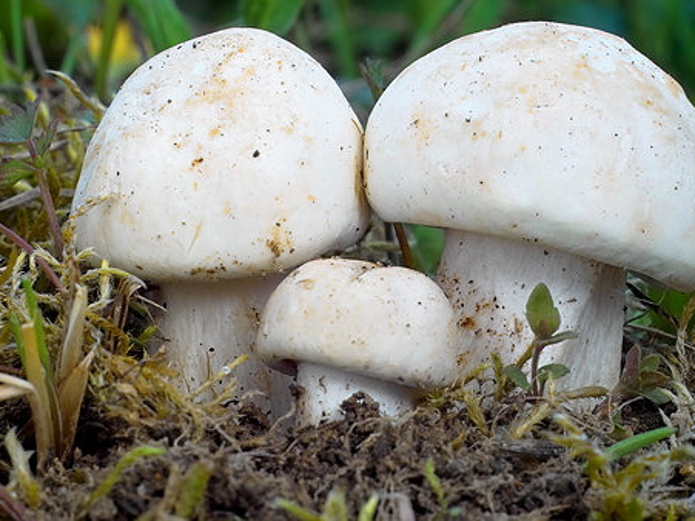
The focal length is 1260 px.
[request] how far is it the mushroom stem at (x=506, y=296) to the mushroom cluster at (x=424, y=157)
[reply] Roughly 1.3 inches.
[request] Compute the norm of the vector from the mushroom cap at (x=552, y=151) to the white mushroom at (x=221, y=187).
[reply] Roughly 2.3 inches.
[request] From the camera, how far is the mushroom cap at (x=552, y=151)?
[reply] Roughly 8.6 inches.
